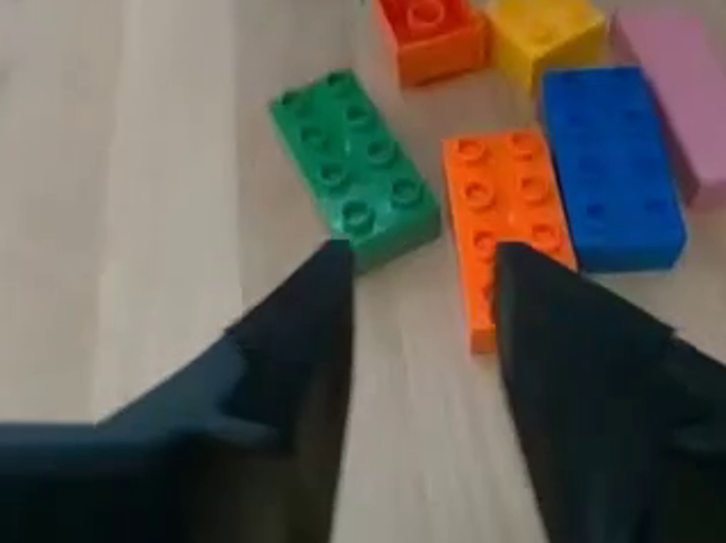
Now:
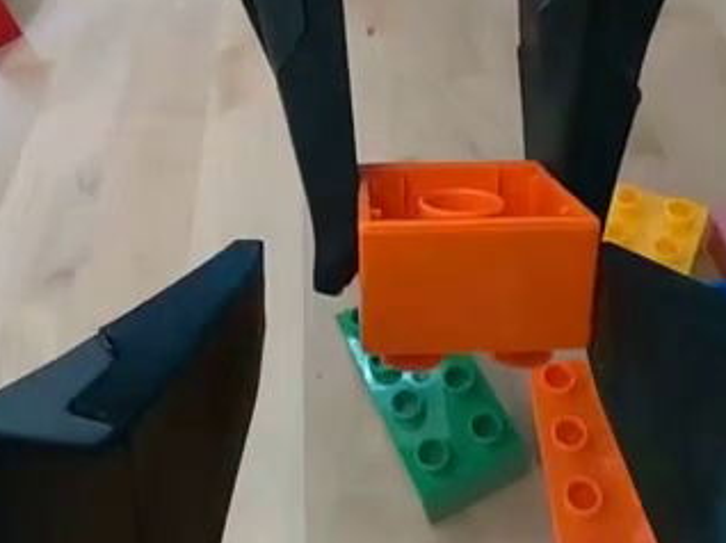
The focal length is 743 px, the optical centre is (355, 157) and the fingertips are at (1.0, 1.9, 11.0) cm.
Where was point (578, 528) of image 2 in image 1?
[481, 267]
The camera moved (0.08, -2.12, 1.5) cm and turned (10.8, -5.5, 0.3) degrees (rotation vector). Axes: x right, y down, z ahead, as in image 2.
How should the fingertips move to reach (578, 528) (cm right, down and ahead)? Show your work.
Same point in image 1: (481, 267)
Lens distortion: small
With the camera's turn undone = (481, 267) rotated by (-10.8, 5.5, -0.3) degrees = (565, 419)
Shift in y = 419 - 528 = -109 px
Pixels from centre = 419 - 157 = 262 px
Depth = (focal length * move down - pixels from centre * move ahead) / shift = (743 * (-2.12) - 262 * 1.5) / (-109) = (-1575.16 - 393) / (-109) = -1968.16 / (-109) = 18.1 cm
Right of the camera = (x - centre x) * depth / focal length = (578 - 355) * 18.1 / 743 = 5.4 cm
Down from the camera = (y - centre y) * depth / focal length = (528 - 157) * 18.1 / 743 = 9.0 cm
Offset = (right, down, depth) - fingertips = (5.4, 9.0, 18.1) - (1.0, 1.9, 11.0) = (4.4, 7.1, 7.1) cm
Is that point where the fingertips would close? no
